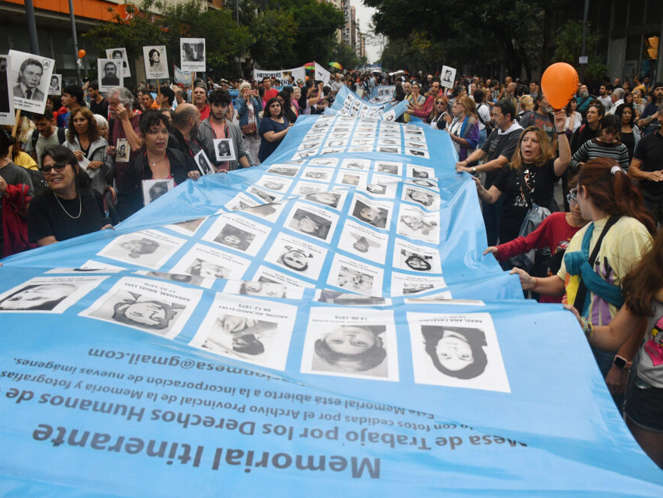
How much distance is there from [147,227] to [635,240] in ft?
8.35

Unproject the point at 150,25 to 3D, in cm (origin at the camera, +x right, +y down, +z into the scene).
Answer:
(-743, -915, 2366)

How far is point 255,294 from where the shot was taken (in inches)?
103

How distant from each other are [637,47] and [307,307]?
2881 centimetres

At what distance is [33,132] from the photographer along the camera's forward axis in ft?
22.6

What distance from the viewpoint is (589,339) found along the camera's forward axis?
2.54 meters

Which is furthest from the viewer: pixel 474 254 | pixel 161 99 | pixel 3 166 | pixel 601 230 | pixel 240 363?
pixel 161 99

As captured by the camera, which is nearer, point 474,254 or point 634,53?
point 474,254

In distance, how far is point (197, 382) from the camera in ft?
6.25

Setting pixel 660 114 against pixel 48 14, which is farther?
pixel 48 14

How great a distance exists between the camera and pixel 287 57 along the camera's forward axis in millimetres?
49746

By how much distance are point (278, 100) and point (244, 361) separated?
6.35 meters

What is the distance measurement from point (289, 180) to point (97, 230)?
1.53 meters

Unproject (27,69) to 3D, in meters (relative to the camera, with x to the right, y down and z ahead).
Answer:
(-2.79, -1.64, 5.31)

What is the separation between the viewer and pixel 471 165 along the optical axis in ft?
27.6

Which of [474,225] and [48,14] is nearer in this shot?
[474,225]

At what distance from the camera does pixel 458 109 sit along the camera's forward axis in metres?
8.18

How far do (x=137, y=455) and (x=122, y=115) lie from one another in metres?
4.44

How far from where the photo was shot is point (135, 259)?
297cm

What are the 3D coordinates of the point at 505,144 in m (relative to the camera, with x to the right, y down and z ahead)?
(1.82, -1.10, 5.99)

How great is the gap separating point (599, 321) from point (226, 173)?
10.3 feet

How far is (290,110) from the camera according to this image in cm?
959

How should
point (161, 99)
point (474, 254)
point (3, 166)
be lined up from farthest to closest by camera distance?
point (161, 99)
point (3, 166)
point (474, 254)
